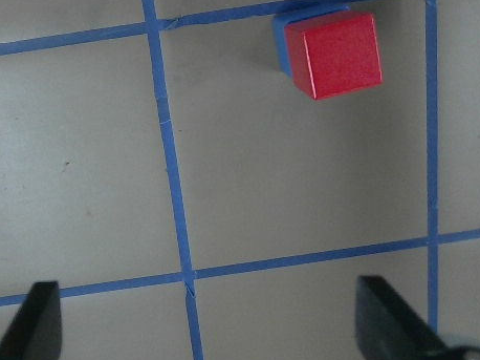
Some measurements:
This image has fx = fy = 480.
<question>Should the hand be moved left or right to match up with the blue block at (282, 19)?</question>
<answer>Right</answer>
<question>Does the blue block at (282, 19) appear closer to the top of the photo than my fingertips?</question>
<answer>Yes</answer>
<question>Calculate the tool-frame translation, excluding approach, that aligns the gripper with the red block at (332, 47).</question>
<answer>Right by 3.8in, then up by 3.4in</answer>
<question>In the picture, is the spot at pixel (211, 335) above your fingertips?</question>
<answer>No</answer>
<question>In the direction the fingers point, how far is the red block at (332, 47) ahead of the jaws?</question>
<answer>6.8in</answer>
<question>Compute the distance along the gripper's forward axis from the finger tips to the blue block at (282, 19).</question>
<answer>9.1in</answer>
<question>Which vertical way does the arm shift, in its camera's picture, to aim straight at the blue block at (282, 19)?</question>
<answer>Up</answer>
